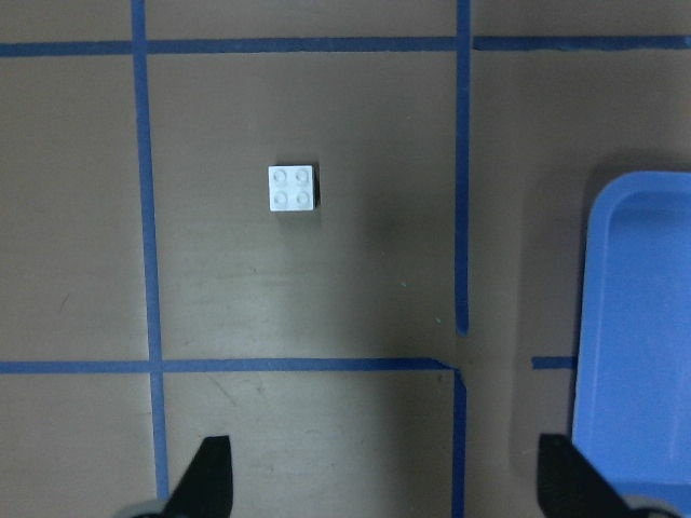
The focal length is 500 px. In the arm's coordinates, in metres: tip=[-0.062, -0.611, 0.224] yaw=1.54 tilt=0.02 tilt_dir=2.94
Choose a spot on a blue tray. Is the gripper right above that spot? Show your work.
Blue tray: pixel (632, 412)
Going straight down, the gripper lands at: (365, 307)
Gap right in the picture ≈ 0.212 m
Gap up in the picture ≈ -0.090 m
Picture right, in the arm's axes = (cos(yaw), sin(yaw)) = (cos(1.54), sin(1.54)) = (0.031, 1.000)
Picture up, in the arm's axes = (-sin(yaw), cos(yaw)) = (-1.000, 0.031)
Move = gap right × picture right + gap up × picture up = 0.212 × (0.031, 1.000) + (-0.090) × (-1.000, 0.031) = (0.097, 0.209) m
Goal = tip + move = (-0.062, -0.611) + (0.097, 0.209) = (0.035, -0.402) m
Length of the move = √(0.097² + 0.209²) = 0.230 m
Lined up (within 0.02 m)? 0.230 ≥ 0.02, so no
